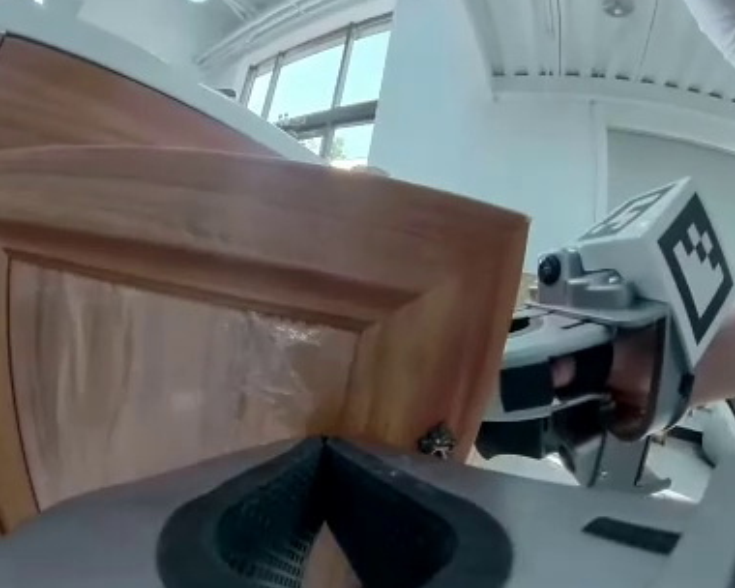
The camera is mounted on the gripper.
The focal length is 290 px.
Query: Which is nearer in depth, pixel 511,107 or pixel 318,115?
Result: Pixel 511,107.
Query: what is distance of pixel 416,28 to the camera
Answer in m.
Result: That's 3.19 m.
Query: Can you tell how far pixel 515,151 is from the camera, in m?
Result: Looks like 2.77 m.
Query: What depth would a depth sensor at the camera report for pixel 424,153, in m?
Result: It's 3.20 m away.
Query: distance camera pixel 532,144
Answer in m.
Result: 2.69 m from the camera.
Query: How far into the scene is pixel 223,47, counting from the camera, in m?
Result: Close to 4.78 m.
